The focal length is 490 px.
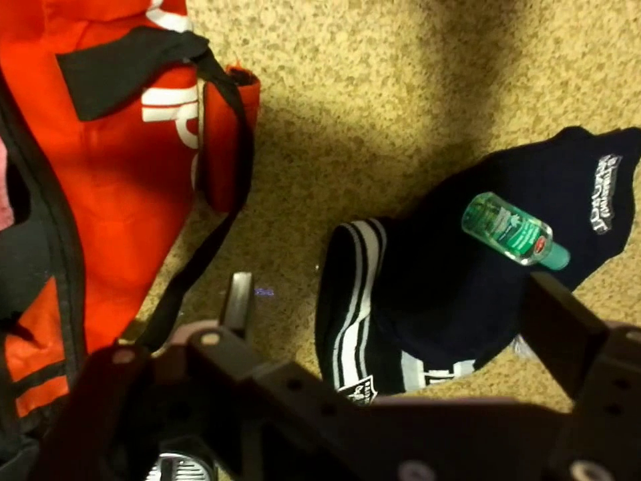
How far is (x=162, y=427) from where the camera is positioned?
0.364 feet

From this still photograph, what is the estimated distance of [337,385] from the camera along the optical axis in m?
0.480

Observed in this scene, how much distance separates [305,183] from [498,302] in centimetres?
20.2

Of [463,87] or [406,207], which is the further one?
[406,207]

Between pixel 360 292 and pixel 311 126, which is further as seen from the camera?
pixel 360 292

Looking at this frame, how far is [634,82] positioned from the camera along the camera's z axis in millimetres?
431

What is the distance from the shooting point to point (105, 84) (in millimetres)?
255

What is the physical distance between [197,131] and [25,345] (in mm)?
193

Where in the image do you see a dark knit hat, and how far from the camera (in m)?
(455, 280), 0.428 m

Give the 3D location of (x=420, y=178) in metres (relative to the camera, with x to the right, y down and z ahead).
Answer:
(0.087, -0.055, 0.434)

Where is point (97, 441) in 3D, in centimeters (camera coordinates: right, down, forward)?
(-3.8, 3.4, 8.1)

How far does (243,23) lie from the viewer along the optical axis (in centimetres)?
34.9

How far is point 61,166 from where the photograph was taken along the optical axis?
0.893 ft

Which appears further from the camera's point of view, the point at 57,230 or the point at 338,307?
the point at 338,307

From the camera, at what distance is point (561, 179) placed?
0.432m

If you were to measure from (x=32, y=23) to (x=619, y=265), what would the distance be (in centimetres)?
55.4

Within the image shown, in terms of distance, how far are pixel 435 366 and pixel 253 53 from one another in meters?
0.315

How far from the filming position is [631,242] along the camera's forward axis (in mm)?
515
